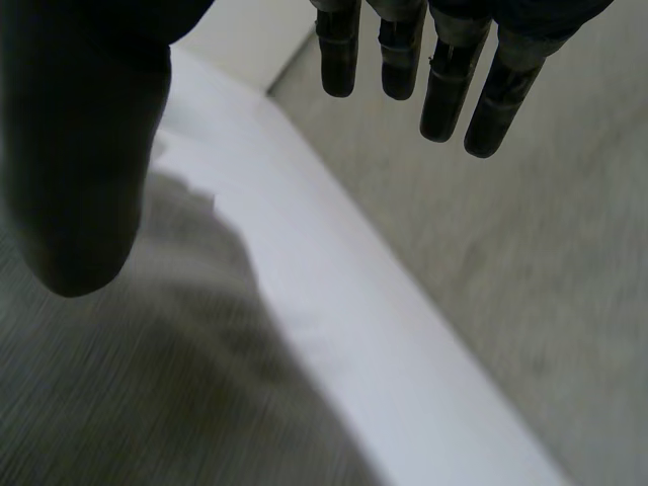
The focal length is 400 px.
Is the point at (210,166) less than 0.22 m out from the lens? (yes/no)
no
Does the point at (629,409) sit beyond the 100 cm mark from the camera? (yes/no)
no
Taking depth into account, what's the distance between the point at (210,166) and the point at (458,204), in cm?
40.5 cm
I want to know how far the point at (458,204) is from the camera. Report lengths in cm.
66.5 cm
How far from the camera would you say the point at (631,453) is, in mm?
509 mm
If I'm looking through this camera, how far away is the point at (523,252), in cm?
60.0 cm
